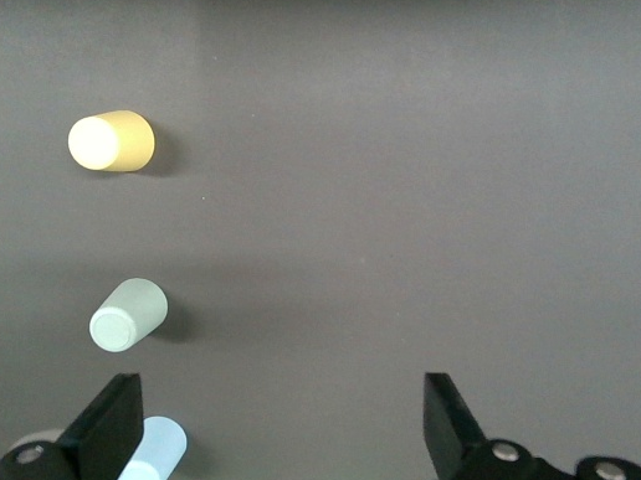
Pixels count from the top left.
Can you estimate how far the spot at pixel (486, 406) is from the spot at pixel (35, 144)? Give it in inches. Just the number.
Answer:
27.0
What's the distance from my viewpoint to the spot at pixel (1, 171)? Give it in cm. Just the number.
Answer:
59.6
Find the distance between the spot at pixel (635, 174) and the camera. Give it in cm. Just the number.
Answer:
59.1
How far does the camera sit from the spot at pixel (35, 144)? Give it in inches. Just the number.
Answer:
23.1
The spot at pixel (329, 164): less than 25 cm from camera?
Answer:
no
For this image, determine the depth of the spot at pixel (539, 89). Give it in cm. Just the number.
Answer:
56.8
